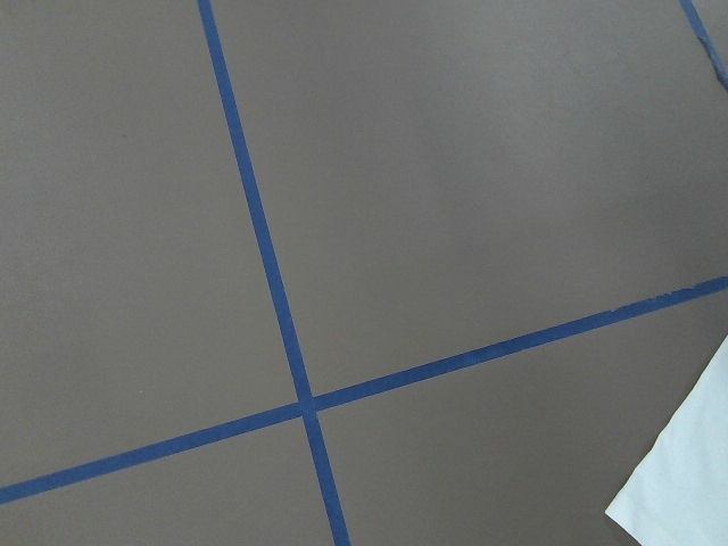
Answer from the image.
the point at (628, 462) depth value	0.366 metres
the point at (138, 229) to the point at (466, 124) dist	0.263 metres
the point at (466, 124) camera range	0.419 metres
depth at the point at (640, 387)	0.379 metres
